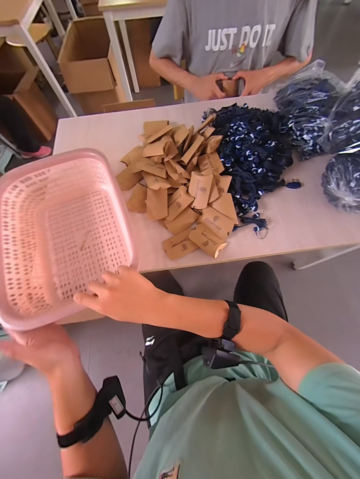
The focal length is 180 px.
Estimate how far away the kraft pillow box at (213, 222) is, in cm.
47.6
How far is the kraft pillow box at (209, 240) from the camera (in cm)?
46.1
